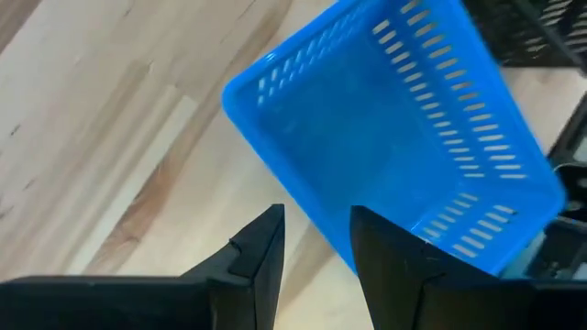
Input: If I'm looking through this camera, how far away is the black basket at x=533, y=30?
Options: 35.7 cm | 5.1 cm | 18.6 cm | 9.7 cm
Output: 18.6 cm
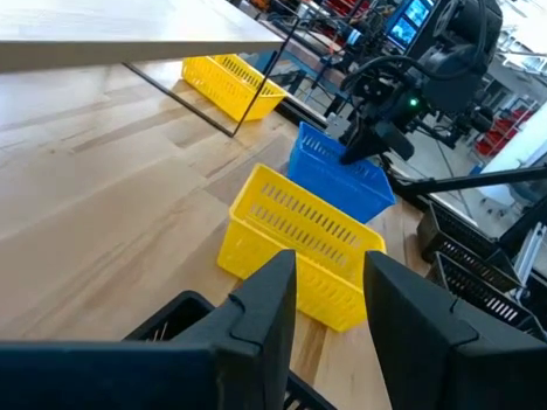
Input: If I'm looking through this camera, how far away is the yellow basket at x=284, y=219?
Options: 24.6 cm | 9.3 cm | 15.1 cm | 40.0 cm
Output: 40.0 cm
